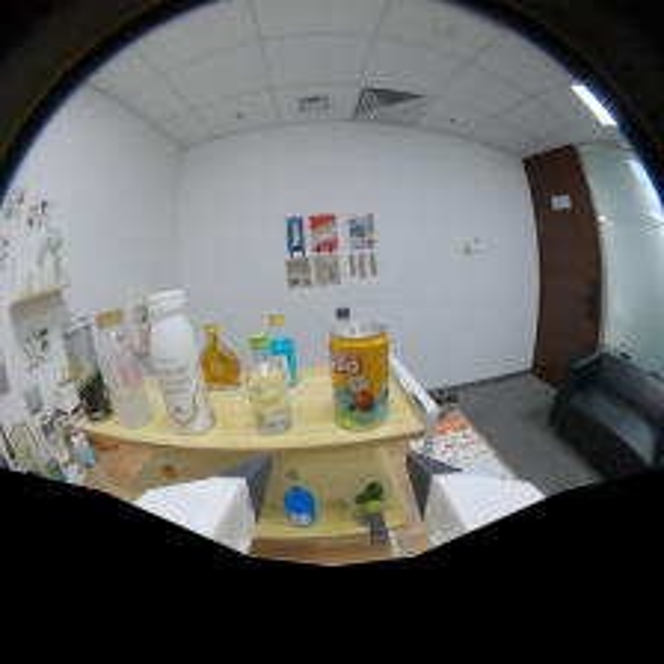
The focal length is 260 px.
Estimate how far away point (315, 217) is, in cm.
186.2
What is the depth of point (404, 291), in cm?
204.7
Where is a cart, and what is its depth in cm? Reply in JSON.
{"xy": [238, 440], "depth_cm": 22.8}
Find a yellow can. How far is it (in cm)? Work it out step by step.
Position in the image: (360, 377)
Endpoints: (358, 321), (358, 428)
Apparent size = 428 − 321 = 107 px
Real size ≈ 9.9 cm
Depth = focal length × real size / apparent size = 260 × 9.9 / 107 = 24.1 cm
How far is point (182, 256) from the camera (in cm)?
183.7
